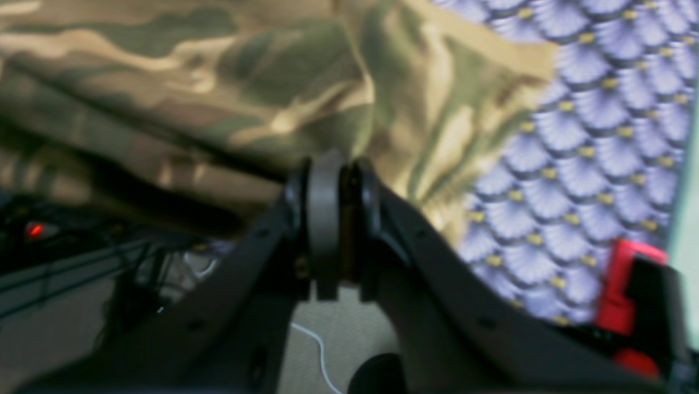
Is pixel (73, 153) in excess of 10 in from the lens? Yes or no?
No
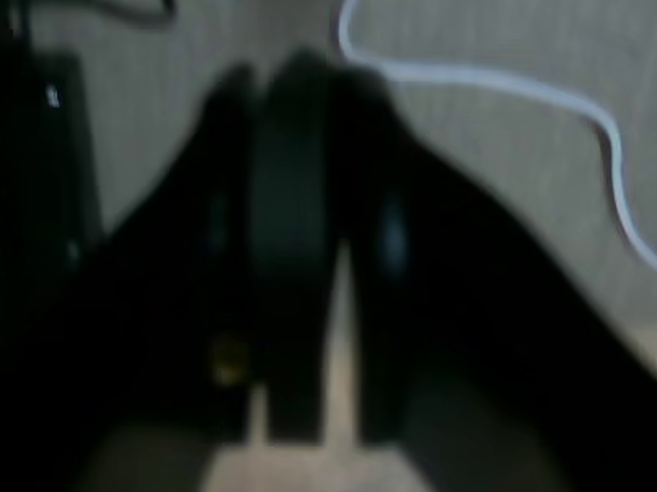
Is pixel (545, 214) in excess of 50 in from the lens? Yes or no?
No
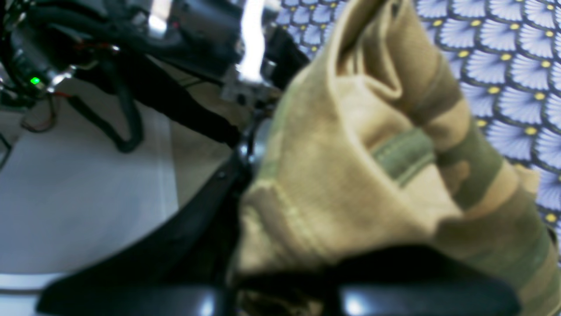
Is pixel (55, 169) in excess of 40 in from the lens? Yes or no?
Yes
